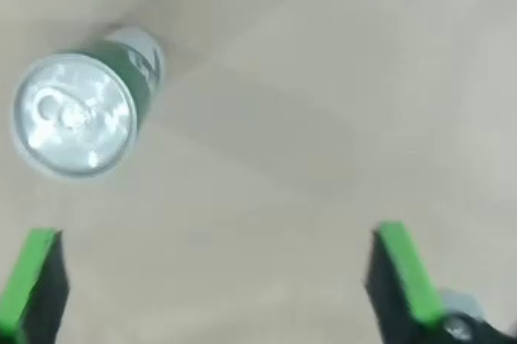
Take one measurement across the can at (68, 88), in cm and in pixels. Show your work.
Actual size ≈ 5.0 cm
Endpoints: (27, 70), (142, 122)
Size in pixels = sqrt((142 - 27)^2 + (122 - 70)^2) = 126 px
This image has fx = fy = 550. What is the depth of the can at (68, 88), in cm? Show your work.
Depth = focal length * actual size / size in pixels = 550 * 5.0 / 126 = 21.8 cm
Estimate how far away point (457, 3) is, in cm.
31.9
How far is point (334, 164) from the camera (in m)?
0.345
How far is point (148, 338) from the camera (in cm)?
38.1
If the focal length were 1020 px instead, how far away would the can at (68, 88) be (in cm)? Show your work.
Depth = focal length * actual size / size in pixels = 1020 * 5.0 / 126 = 40.5 cm
